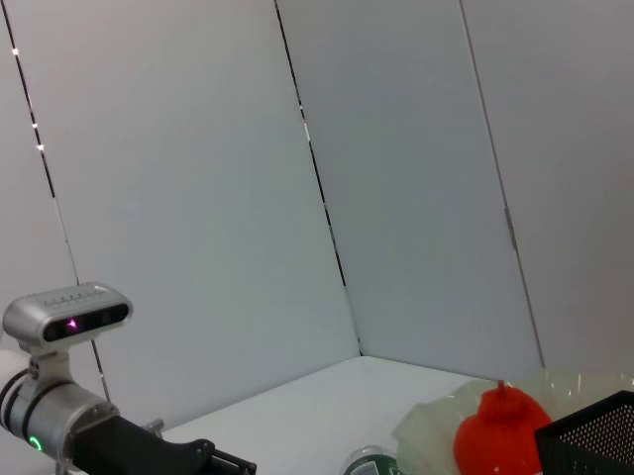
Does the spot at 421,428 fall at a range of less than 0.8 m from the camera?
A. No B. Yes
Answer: B. Yes
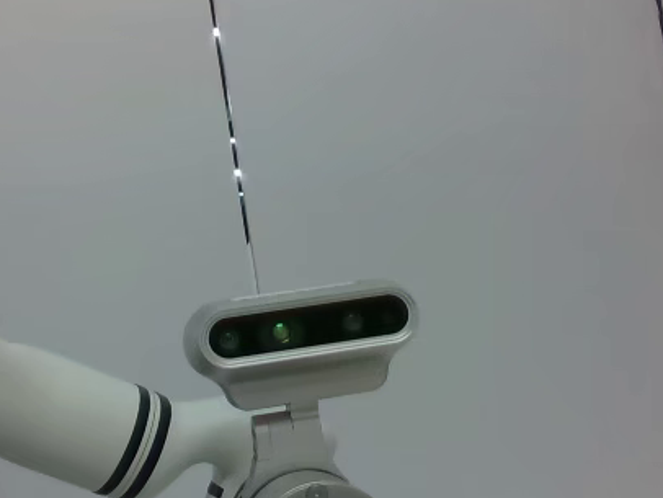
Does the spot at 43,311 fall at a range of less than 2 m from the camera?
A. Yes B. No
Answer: A. Yes
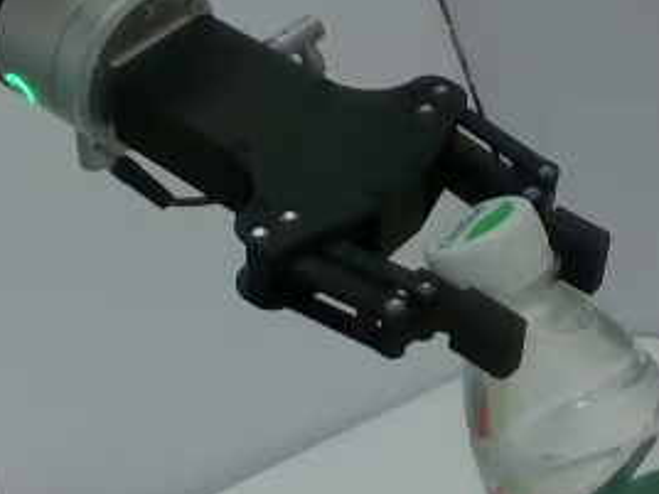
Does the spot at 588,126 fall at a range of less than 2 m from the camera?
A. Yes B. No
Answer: A. Yes
